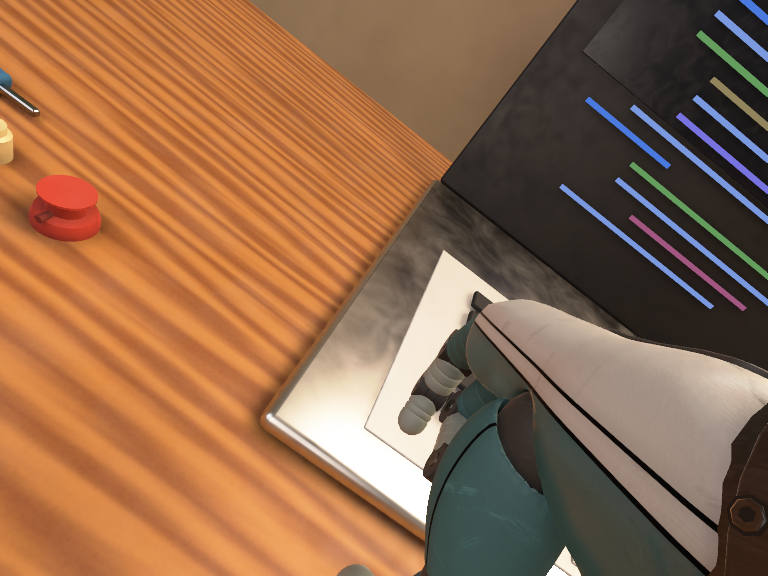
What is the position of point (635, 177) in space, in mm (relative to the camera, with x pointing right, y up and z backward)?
(421, 185, -676)

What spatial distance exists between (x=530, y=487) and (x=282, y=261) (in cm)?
36.4

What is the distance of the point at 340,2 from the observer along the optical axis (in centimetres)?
144.5

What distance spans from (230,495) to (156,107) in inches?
16.92

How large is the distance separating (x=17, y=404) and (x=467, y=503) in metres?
0.265

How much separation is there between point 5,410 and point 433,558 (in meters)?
0.255

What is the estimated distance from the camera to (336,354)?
348 mm

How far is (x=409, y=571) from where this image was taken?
0.926ft

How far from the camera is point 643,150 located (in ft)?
2.168

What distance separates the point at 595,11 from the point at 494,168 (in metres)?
0.263

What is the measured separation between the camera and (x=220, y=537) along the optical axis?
9.32 inches

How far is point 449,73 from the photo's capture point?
1.452m

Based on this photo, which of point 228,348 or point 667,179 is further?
point 667,179

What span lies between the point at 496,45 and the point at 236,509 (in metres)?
1.543

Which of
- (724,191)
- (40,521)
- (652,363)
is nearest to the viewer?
(652,363)

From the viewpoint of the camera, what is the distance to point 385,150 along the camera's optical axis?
74.3cm

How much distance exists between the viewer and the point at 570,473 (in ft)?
0.207

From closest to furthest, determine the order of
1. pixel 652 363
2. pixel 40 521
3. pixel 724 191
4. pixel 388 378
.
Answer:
pixel 652 363, pixel 40 521, pixel 388 378, pixel 724 191

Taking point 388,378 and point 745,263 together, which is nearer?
point 388,378

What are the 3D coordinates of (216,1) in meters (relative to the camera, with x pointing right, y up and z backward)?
(-0.318, 0.544, -0.767)

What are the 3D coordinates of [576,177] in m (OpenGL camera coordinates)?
(0.329, 0.189, -0.690)

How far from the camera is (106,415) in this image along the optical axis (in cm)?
24.5

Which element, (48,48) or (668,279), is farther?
(668,279)
